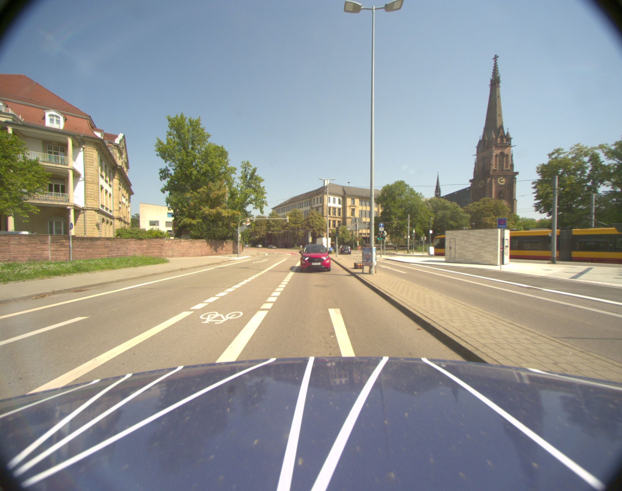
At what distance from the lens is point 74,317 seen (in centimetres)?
544

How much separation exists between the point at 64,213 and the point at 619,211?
82264 mm

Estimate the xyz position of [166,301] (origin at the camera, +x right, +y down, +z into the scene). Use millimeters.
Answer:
(-4582, 1689, 6855)

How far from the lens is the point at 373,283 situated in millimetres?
8205

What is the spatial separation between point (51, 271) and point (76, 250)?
11.2 metres

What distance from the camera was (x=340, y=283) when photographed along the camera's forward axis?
920cm

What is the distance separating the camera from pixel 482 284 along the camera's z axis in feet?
29.7

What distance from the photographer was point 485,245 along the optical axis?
55.5 ft

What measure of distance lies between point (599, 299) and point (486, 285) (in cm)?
283

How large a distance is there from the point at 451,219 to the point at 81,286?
74950 mm

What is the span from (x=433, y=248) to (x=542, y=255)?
1002cm

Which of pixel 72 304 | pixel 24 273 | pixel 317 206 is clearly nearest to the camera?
pixel 72 304

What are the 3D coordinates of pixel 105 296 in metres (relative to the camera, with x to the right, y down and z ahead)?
(-7.44, 1.74, 7.87)

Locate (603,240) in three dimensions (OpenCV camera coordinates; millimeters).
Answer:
(25818, -622, 19333)

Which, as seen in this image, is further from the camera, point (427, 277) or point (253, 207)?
point (253, 207)

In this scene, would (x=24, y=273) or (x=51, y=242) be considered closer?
(x=24, y=273)

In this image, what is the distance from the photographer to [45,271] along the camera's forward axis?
37.1ft

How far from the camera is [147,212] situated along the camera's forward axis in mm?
73512

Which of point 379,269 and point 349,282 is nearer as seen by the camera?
point 349,282

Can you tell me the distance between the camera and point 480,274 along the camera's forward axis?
12.2 meters

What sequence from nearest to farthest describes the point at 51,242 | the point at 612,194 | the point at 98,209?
the point at 51,242, the point at 98,209, the point at 612,194

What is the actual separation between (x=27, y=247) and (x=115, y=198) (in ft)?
84.1

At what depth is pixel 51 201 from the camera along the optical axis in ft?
81.9
